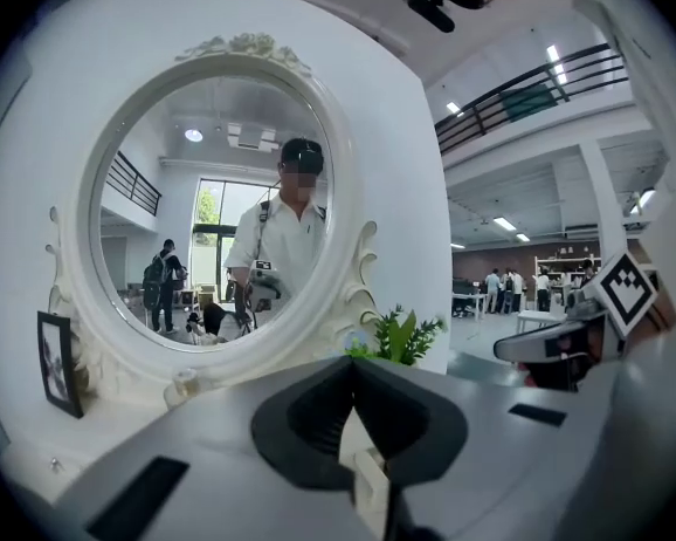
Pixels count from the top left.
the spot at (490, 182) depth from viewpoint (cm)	182
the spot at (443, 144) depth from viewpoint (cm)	226
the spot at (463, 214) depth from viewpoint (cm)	336
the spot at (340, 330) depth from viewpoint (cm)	30
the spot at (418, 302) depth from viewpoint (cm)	45
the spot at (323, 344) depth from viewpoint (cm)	29
